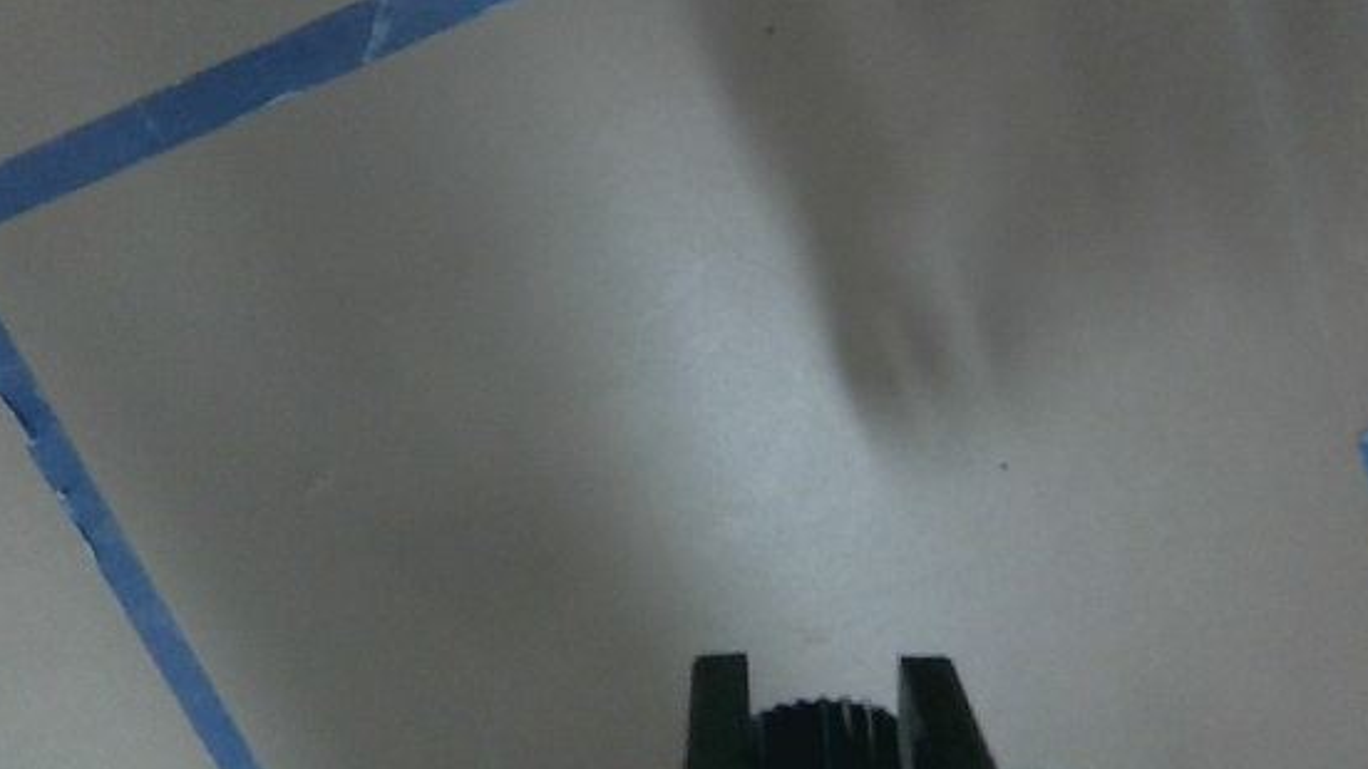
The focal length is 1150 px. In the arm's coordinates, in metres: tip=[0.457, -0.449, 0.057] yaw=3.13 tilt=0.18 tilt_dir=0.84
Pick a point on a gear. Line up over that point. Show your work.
Gear: pixel (828, 752)
Where the gripper would land: (822, 727)
Error right in the image ≈ 0.001 m
Error up in the image ≈ 0.007 m, after correcting for the viewing angle (in raw pixels, the point is below the landing spot)
Image right, in the arm's axes = (cos(yaw), sin(yaw)) = (cos(3.13), sin(3.13)) = (-1.000, 0.012)
Image up, in the arm's axes = (-sin(yaw), cos(yaw)) = (-0.012, -1.000)
Move = error right · image right + error up · image up = 0.001 · (-1.000, 0.012) + 0.007 · (-0.012, -1.000) = (-0.001, -0.007) m
New position = tip + move = (0.457, -0.449) + (-0.001, -0.007) = (0.456, -0.456) m
Distance to move = √((-0.001)² + (-0.007)²) = 0.007 m
Lined up already (within 0.02 m)? 0.007 < 0.02, so yes
